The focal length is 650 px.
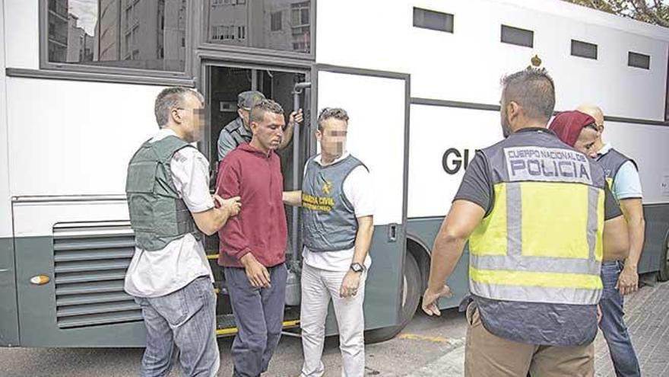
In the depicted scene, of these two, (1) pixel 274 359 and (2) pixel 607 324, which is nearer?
(2) pixel 607 324

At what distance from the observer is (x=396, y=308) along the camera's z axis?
527 centimetres

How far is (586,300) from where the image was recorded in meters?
2.58

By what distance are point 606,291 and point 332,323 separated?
2009mm

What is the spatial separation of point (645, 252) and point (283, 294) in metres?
5.34

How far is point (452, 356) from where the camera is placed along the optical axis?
5395 millimetres

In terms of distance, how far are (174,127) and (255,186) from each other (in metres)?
0.77

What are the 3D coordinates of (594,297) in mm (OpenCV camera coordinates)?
(1045, 438, 2609)

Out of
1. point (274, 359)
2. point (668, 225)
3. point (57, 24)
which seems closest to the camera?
point (57, 24)

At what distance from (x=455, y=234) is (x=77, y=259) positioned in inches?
103

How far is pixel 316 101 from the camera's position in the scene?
473cm

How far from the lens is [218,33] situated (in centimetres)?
445

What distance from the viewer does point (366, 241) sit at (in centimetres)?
412

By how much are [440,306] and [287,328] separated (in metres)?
1.65

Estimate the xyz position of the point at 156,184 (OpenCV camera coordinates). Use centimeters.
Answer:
(-89, -2, 324)

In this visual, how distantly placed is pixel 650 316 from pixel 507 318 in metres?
5.13

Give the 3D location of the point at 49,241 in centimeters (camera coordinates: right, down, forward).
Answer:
(-175, 33, 399)

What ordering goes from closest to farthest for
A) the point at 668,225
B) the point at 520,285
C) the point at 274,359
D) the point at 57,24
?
the point at 520,285
the point at 57,24
the point at 274,359
the point at 668,225

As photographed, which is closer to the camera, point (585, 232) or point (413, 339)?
point (585, 232)

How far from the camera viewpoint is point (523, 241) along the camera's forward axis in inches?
98.7

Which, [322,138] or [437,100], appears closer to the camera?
[322,138]

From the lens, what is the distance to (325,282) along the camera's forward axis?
167 inches

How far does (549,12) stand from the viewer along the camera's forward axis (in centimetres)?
630
